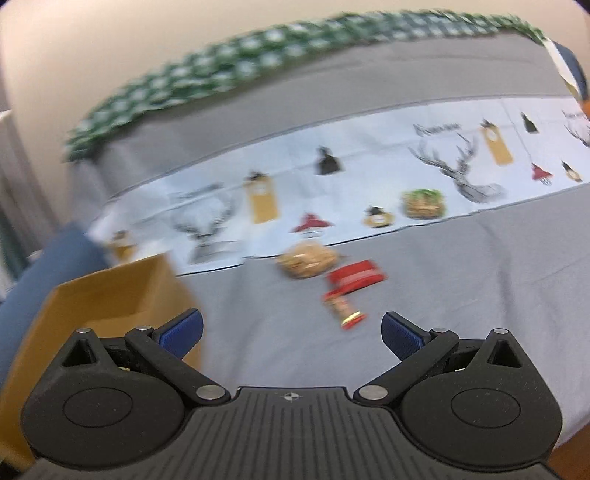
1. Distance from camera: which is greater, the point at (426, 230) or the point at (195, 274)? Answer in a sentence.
Of the point at (426, 230) and the point at (195, 274), the more distant from the viewpoint is the point at (195, 274).
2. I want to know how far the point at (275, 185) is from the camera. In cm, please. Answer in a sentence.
The estimated depth of the point at (275, 185) from the camera is 61.7 cm.
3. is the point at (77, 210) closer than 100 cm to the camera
Yes.
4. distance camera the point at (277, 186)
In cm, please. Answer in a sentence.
The point at (277, 186) is at a depth of 61.6 cm.
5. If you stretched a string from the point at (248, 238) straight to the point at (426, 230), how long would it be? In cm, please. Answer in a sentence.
The real-world distance between the point at (248, 238) and the point at (426, 230) is approximately 35.5 cm.
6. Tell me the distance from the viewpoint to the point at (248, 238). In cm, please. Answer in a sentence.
The distance from the camera to the point at (248, 238) is 57.8 cm.
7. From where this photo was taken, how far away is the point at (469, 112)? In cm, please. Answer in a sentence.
Looking through the camera, the point at (469, 112) is about 53.2 cm away.
